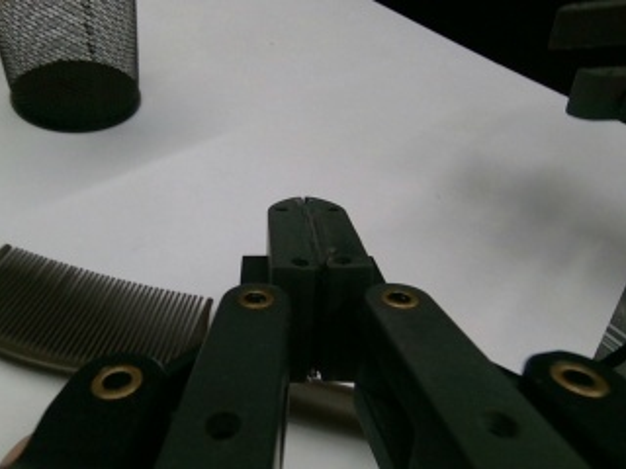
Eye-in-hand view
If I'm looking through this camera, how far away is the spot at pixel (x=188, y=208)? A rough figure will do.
Approx. 24 cm
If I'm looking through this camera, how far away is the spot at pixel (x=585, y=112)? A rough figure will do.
Approx. 21 cm
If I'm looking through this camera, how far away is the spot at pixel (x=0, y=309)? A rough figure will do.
Approx. 17 cm
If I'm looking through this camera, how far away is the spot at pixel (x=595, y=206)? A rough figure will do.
Approx. 35 cm
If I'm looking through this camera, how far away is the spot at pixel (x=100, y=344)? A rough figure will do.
Approx. 17 cm
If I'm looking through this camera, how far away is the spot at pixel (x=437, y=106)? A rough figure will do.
Approx. 40 cm
